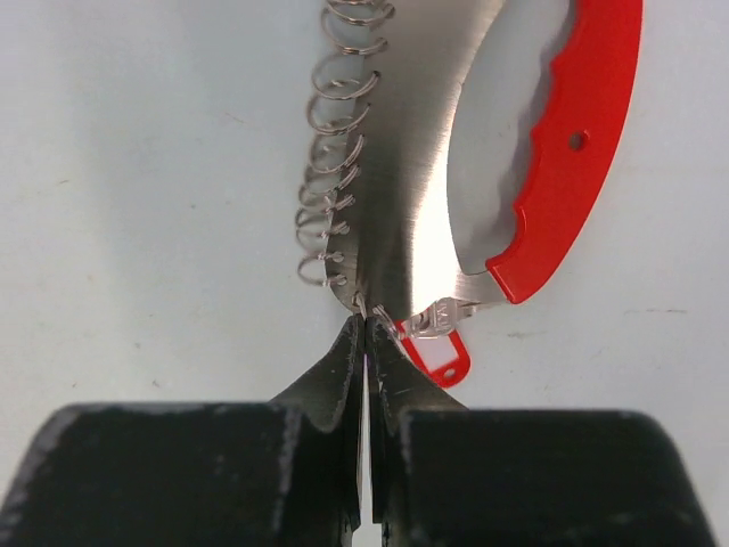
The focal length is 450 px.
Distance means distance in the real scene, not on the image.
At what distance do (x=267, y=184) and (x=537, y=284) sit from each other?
0.113m

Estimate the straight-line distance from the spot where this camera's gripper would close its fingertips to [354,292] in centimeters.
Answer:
3.2

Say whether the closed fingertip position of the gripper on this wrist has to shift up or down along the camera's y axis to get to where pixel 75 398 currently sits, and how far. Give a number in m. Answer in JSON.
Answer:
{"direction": "down", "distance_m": 0.042}

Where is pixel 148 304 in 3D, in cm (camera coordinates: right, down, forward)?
(-9.6, 1.2, 19.3)

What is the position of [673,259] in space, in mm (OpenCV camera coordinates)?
(122, -7, 176)

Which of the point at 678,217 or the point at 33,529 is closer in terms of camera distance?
the point at 33,529

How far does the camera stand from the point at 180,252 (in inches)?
7.24

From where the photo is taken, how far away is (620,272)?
0.179 m

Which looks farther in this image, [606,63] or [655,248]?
[655,248]

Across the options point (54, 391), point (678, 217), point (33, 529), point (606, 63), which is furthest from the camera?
point (54, 391)

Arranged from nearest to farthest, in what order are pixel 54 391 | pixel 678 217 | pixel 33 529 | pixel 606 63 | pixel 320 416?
pixel 33 529, pixel 320 416, pixel 606 63, pixel 678 217, pixel 54 391

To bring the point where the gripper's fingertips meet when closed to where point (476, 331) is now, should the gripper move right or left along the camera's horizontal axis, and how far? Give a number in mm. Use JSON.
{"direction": "right", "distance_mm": 47}

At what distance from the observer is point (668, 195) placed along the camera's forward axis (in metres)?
0.168

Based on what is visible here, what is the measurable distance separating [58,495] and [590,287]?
0.189 meters

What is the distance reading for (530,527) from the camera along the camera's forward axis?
29mm

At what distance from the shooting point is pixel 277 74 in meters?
0.159

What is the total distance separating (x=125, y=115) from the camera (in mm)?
166

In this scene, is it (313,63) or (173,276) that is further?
(173,276)

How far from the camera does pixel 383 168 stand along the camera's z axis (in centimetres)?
16.4

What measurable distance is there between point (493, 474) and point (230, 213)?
0.164m

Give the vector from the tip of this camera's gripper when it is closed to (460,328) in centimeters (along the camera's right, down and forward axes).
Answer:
(4.0, 0.6, 4.1)

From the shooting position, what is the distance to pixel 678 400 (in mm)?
200

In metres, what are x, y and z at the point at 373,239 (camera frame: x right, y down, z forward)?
(0.001, -0.014, 0.172)

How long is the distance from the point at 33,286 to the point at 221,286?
0.275 ft

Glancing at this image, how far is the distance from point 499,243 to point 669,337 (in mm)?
88

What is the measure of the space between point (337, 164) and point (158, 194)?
7.3 cm

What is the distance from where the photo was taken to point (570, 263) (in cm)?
17.9
